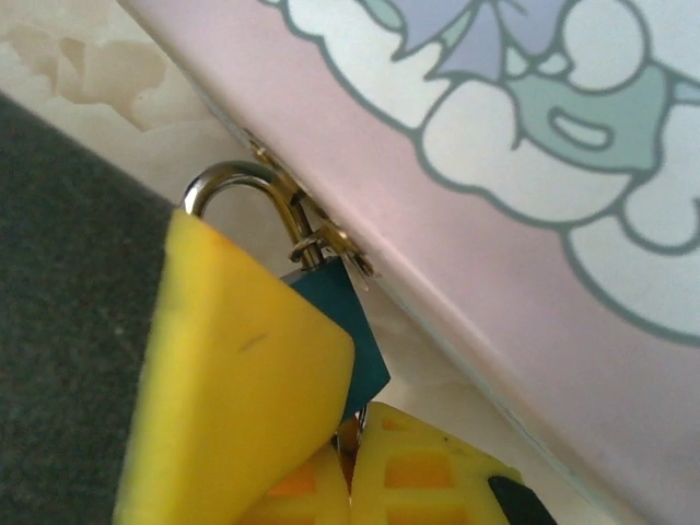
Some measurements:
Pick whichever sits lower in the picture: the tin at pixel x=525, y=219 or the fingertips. The fingertips
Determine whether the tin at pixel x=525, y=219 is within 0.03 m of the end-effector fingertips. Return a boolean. False
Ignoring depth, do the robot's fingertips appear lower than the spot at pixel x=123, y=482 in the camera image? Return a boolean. False
